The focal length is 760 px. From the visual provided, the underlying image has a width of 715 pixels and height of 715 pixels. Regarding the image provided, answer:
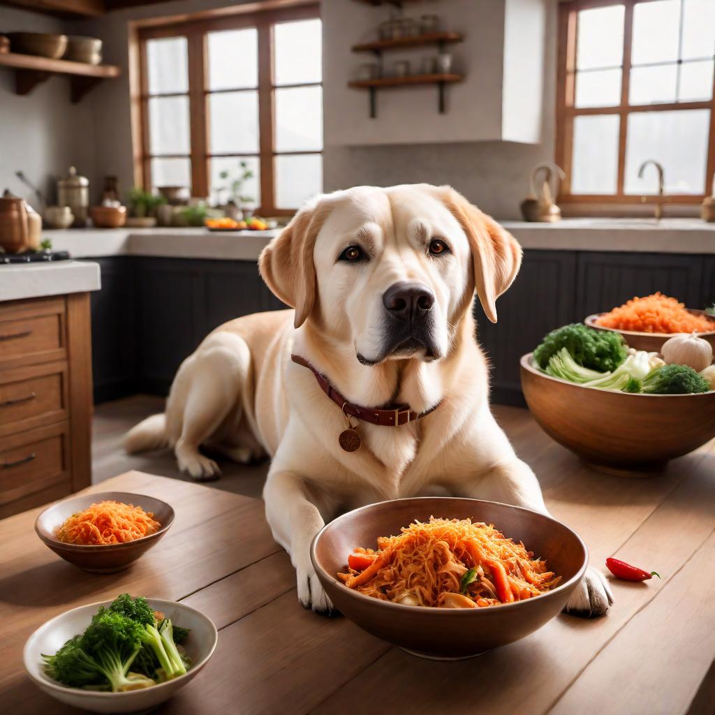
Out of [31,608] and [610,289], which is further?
[610,289]

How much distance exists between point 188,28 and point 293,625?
5.69m

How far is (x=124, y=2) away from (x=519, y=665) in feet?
20.3

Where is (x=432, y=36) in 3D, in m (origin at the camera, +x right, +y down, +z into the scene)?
(0.43, -1.85, 4.39)

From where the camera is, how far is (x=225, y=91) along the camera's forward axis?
5.78 meters

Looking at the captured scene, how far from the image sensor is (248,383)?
2.43 metres

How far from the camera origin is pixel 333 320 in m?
1.44

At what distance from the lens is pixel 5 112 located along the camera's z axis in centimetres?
552

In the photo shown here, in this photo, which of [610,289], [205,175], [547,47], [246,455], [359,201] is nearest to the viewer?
[359,201]

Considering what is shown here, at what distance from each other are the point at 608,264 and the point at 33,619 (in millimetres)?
3347

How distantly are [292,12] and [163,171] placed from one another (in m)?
1.69

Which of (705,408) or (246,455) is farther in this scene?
(246,455)

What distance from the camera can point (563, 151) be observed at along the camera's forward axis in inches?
190

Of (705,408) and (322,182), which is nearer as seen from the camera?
(705,408)

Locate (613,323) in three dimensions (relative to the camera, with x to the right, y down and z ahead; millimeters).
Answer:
(691, -91, 2053)

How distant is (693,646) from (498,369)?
3.27 m

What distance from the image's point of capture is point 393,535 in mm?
1103

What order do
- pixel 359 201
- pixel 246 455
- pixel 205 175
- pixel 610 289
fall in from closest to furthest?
pixel 359 201 → pixel 246 455 → pixel 610 289 → pixel 205 175

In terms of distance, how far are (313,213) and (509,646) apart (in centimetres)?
88

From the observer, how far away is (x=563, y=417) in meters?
1.61

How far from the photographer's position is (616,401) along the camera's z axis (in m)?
1.51

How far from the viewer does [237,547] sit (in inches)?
49.6

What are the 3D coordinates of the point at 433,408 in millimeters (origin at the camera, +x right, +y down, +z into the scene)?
(142, 96, 1422)
